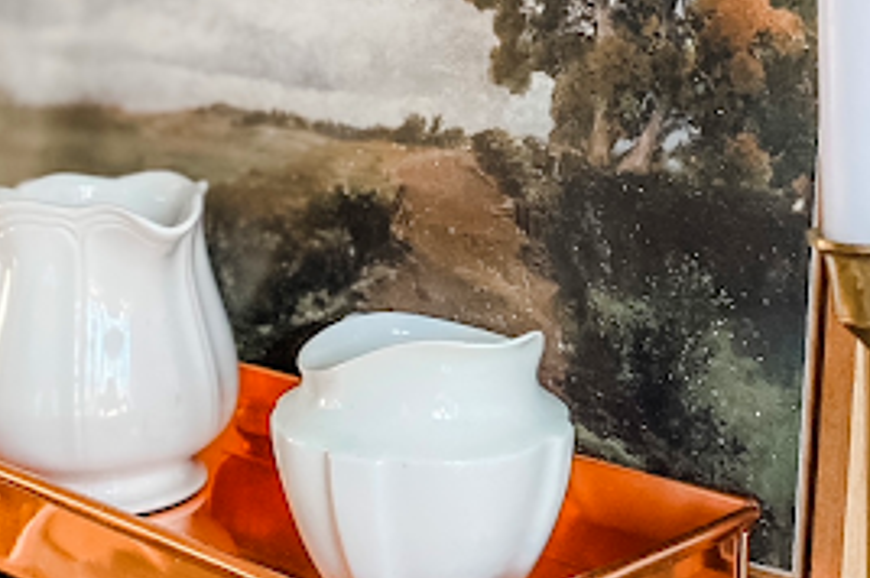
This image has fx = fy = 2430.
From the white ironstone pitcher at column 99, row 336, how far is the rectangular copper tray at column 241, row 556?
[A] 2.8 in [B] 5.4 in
[A]

